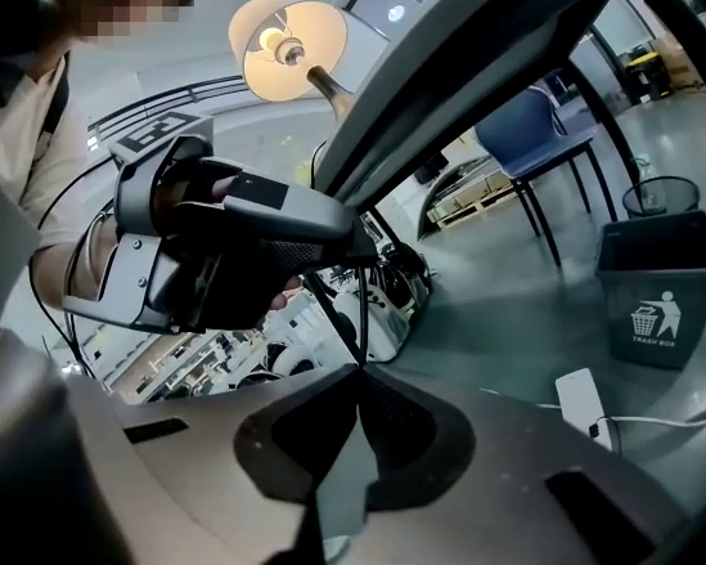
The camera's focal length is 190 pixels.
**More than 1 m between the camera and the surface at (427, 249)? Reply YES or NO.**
YES.

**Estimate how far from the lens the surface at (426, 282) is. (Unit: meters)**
1.22

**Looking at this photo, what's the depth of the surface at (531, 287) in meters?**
0.63

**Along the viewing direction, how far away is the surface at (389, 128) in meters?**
0.24

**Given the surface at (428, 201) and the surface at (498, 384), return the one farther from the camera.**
surface at (428, 201)

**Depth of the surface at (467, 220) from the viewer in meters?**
1.95

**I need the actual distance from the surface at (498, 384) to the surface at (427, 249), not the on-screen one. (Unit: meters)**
1.85

